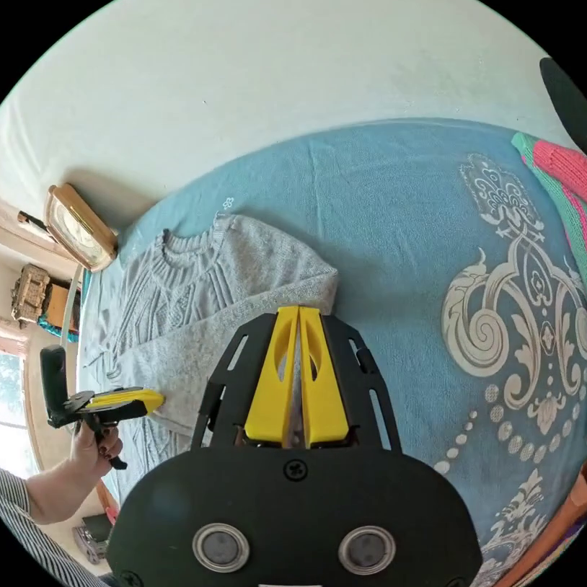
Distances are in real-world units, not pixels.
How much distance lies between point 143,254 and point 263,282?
570 millimetres

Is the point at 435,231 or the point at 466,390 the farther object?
the point at 435,231

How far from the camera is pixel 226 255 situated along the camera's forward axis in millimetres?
428

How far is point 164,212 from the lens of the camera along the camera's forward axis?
0.703 metres

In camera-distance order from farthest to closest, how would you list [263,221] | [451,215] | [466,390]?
1. [263,221]
2. [451,215]
3. [466,390]

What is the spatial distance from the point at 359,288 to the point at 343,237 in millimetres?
99

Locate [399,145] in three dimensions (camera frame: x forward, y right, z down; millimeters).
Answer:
(360, 236, -344)

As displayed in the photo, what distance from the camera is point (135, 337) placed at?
0.511 m

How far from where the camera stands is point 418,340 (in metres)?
0.251

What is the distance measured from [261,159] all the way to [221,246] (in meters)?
0.302

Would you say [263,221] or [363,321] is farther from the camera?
[263,221]

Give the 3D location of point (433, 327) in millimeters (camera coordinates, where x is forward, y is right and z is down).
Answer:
(248, 201, 45)

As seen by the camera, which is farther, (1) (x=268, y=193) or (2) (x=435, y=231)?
(1) (x=268, y=193)

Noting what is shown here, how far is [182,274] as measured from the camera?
1.577 ft

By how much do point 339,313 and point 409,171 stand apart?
1.059 feet

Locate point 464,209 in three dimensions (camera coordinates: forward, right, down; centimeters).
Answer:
(27.3, 30.2, -16.0)

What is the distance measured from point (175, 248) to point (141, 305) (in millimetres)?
209

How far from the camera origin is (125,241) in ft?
2.806

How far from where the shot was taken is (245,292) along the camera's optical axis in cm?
36.9

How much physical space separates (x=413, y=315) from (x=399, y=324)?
2.6cm

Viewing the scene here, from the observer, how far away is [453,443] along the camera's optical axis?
17.9 cm

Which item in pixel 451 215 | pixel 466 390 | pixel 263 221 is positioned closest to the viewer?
pixel 466 390

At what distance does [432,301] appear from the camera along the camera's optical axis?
259mm
